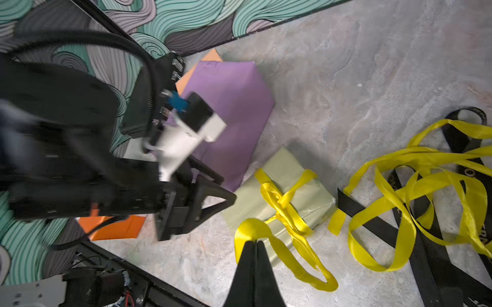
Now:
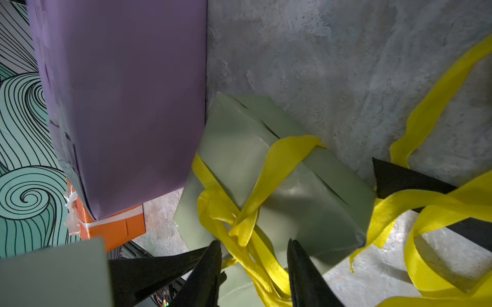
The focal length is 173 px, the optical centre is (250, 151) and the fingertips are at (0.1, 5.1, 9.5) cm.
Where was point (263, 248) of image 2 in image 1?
[292, 209]
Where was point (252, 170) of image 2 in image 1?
[293, 178]
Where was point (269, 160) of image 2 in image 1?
[302, 175]
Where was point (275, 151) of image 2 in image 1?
[305, 172]
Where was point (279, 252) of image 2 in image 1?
[301, 211]
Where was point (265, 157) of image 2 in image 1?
[300, 174]
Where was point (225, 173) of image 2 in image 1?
[277, 178]
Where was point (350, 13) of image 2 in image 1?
[333, 139]
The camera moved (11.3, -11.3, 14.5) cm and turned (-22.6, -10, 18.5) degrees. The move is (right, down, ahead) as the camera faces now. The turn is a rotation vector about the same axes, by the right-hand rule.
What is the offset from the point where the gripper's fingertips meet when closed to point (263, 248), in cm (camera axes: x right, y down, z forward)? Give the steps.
In image 1: (292, 209)
Lens distortion: small
Corrected for the turn = (292, 209) rotated by (22.6, 10, -18.5) degrees = (329, 119)
Parallax in y = 119 - 248 = -129 px
Pixels from centre = 119 - 151 = -32 px
Depth = (focal length · move down - pixels from centre · move ahead) / parallax = (173 · (-11.3) - (-32) · 14.5) / (-129) = (-1954.9 - (-464)) / (-129) = -1490.9 / (-129) = 11.6 cm
Right of the camera ≈ 0.9 cm
Down from the camera ≈ 6.0 cm
From the fingertips = (right, down, depth) - fingertips = (0.9, 6.0, 11.6) - (0.1, 5.1, 9.5) = (0.8, 0.9, 2.1) cm
Would closing now pinch that exact spot? no
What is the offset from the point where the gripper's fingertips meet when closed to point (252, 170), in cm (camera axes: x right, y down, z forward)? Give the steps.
In image 1: (293, 178)
Lens distortion: small
Corrected for the turn = (293, 178) rotated by (22.6, 10, -18.5) degrees = (324, 87)
Parallax in y = 87 - 170 = -83 px
Pixels from centre = 87 - 151 = -64 px
Depth = (focal length · move down - pixels from centre · move ahead) / parallax = (173 · (-11.3) - (-64) · 14.5) / (-83) = (-1954.9 - (-928)) / (-83) = -1026.9 / (-83) = 12.4 cm
Right of the camera ≈ 0.2 cm
Down from the camera ≈ 1.2 cm
From the fingertips = (right, down, depth) - fingertips = (0.2, 1.2, 12.4) - (0.1, 5.1, 9.5) = (0.1, -3.9, 2.9) cm
Would closing now pinch that exact spot? no
